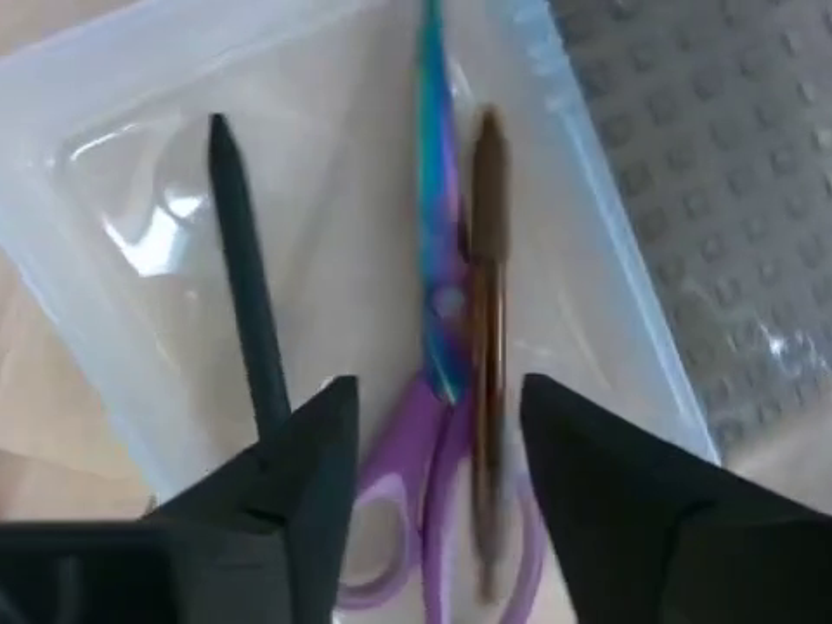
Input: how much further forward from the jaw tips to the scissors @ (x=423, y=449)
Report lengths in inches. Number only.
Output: 2.0
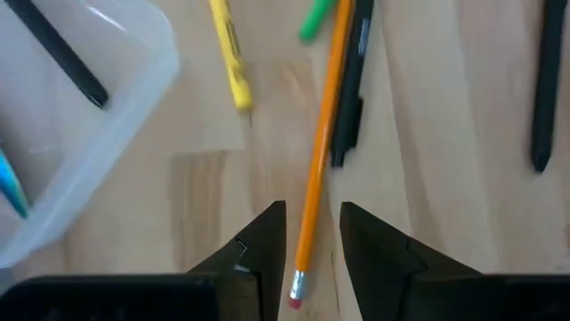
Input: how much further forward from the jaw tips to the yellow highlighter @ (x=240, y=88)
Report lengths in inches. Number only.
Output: 2.5
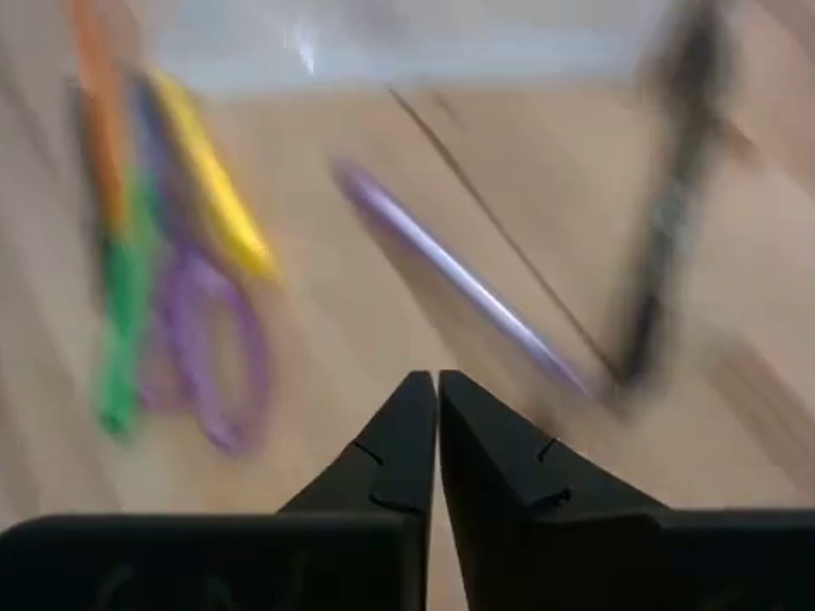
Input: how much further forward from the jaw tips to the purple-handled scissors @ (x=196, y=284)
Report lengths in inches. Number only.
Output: 6.7
